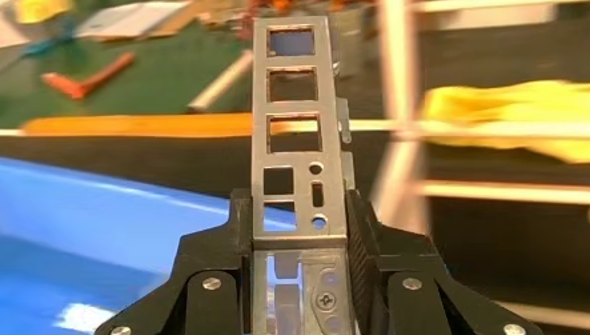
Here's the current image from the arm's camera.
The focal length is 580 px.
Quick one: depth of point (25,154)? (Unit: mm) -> around 715 mm
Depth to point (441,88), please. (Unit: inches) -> around 44.3 in
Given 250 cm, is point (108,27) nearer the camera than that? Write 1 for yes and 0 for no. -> 0
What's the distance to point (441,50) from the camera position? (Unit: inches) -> around 55.0 in
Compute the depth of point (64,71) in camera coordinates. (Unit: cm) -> around 431.1 cm
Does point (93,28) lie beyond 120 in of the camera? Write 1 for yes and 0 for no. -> 1
